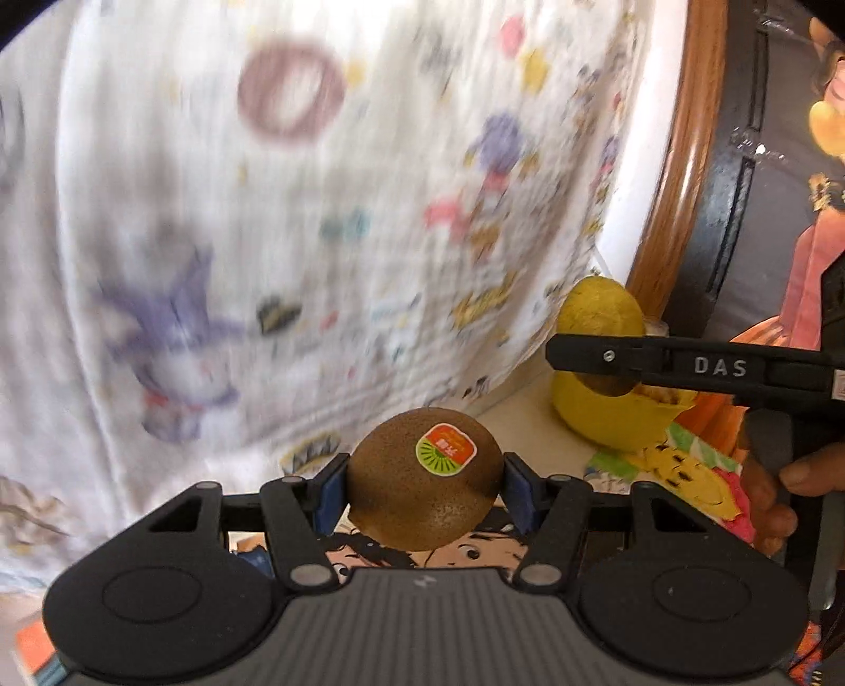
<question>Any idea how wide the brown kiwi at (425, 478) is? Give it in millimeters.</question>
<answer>approx. 52 mm</answer>
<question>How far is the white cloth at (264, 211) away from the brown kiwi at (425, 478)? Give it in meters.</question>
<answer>approx. 0.097 m</answer>
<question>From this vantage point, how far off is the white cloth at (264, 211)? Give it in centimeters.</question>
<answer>approx. 10.8 cm</answer>
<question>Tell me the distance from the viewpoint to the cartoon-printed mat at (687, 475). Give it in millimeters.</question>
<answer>approx. 439 mm</answer>
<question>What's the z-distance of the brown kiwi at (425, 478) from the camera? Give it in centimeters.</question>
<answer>approx. 11.6 cm</answer>
